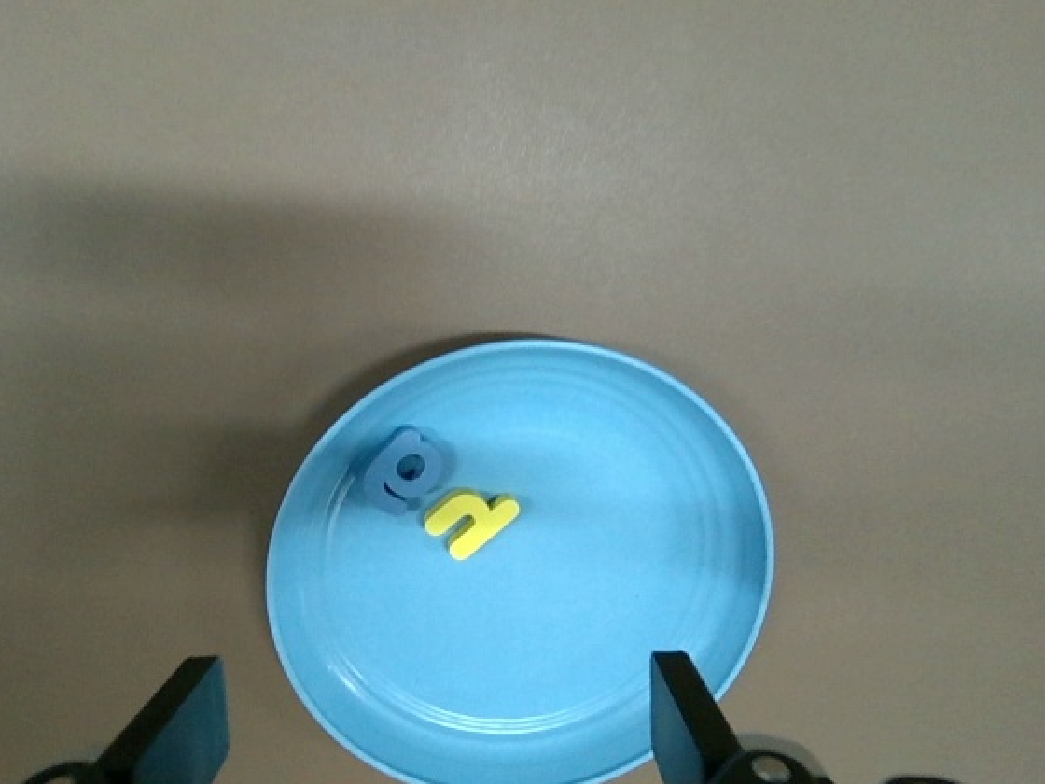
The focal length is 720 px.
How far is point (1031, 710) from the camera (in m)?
0.35
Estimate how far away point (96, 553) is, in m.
0.28
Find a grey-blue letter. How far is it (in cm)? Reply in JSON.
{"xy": [405, 467], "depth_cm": 27.8}
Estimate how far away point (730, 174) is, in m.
0.27
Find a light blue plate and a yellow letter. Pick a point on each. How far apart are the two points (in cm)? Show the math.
Light blue plate: pixel (631, 546), depth ≈ 30.0 cm
Yellow letter: pixel (471, 523), depth ≈ 28.5 cm
Difference across the image ≈ 6.7 cm
Depth difference = 30.0 - 28.5 = 1.5 cm
Total distance = √(difference across the image² + depth difference²) = √(6.7² + 1.5²) = 6.9 cm
